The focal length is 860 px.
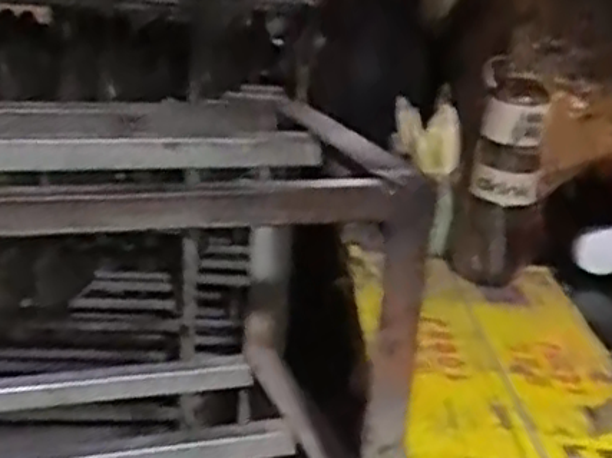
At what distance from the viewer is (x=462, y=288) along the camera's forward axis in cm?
98.0

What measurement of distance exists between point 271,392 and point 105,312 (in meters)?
1.169

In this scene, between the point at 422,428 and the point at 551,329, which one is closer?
the point at 422,428

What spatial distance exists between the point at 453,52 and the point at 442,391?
560mm

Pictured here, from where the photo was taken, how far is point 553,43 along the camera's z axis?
3.165 ft

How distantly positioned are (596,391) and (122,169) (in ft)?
1.530

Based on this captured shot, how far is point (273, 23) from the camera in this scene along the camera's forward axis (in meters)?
2.764

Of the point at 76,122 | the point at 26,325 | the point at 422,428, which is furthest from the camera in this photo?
the point at 26,325

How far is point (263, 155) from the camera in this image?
0.571 meters

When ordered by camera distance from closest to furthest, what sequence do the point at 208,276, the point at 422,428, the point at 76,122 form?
the point at 76,122 < the point at 422,428 < the point at 208,276

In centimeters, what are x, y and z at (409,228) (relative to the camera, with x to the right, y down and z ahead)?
(5.7, 0.0, 46.9)

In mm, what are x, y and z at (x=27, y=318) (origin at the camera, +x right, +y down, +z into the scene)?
(-578, 186, 1776)

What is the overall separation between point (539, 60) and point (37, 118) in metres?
0.594

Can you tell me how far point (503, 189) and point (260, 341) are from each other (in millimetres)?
354

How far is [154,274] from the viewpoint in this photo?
1.919m

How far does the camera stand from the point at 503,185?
36.16 inches

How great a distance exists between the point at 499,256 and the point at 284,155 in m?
0.451

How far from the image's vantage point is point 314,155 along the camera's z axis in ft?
1.922

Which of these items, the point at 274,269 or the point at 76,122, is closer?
the point at 76,122

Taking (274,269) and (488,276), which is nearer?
(274,269)

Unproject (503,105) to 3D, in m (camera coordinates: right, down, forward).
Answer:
(0.205, -0.128, 0.888)

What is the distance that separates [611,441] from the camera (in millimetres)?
675

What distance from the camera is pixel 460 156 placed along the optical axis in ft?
3.277
